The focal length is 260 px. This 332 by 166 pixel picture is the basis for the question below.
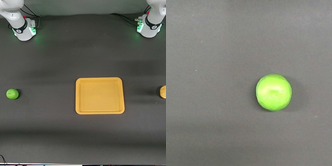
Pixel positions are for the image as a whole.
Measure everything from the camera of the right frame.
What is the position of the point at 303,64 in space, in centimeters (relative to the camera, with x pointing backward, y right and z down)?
(-56.6, 12.2, -4.1)

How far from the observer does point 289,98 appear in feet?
1.74

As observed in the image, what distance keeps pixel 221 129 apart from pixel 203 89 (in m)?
0.10

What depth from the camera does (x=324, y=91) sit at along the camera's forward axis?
1.862ft

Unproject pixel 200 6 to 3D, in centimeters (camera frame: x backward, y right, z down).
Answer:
(-57.8, -10.3, -16.5)

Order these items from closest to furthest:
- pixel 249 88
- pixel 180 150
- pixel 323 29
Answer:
pixel 323 29 < pixel 249 88 < pixel 180 150

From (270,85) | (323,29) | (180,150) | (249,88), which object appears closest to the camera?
(270,85)

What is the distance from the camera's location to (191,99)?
0.61m

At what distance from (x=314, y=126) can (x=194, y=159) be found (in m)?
0.30

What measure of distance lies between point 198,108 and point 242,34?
198 mm

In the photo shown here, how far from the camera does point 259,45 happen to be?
57.2cm

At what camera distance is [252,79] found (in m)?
0.58

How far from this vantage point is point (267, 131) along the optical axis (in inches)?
23.44

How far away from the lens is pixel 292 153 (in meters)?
0.59

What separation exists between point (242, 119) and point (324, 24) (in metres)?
0.28

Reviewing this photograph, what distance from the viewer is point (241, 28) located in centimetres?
57.3

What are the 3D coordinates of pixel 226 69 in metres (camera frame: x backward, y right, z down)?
(-0.588, -0.050, -0.029)

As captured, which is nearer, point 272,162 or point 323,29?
point 323,29

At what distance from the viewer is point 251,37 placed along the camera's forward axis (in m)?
0.57

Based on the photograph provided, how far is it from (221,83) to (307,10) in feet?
0.82

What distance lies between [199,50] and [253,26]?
13.2 cm

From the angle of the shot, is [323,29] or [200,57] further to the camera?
[200,57]
